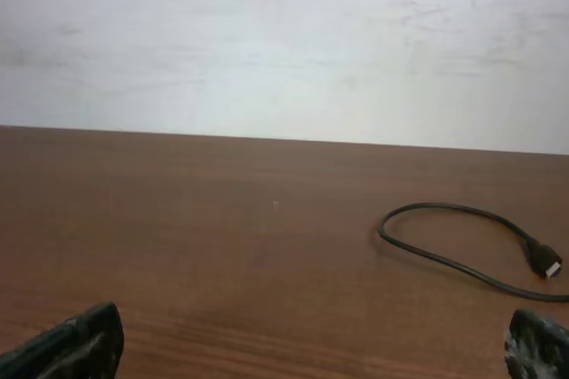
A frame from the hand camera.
Centering the tool tip on the small plug seen at 545,261 calls for a sideways translation of 20 centimetres to the right.
The forward distance from the fingertips along the tool axis to the small plug seen at 545,261 is 23 centimetres.
